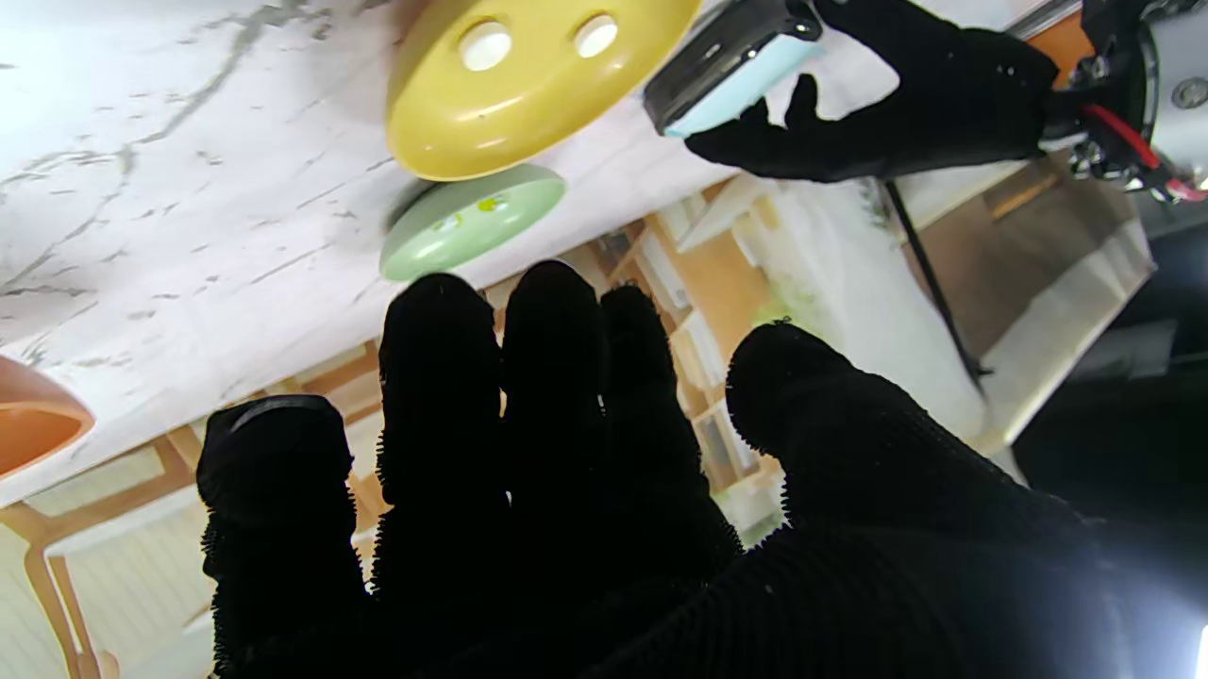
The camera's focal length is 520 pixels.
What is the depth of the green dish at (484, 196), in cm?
22.4
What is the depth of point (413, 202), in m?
0.23
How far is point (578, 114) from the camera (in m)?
0.19
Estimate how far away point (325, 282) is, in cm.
25.9
